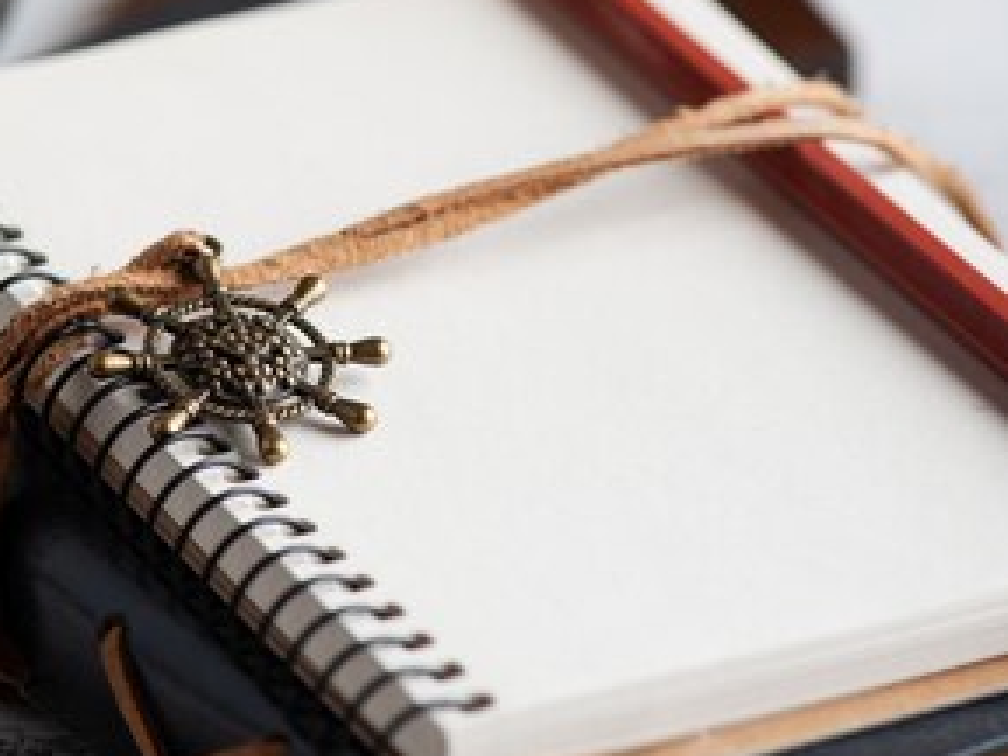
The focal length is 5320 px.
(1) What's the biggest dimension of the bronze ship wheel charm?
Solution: around 3.4 centimeters
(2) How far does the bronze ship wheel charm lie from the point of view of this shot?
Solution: around 63.2 centimeters
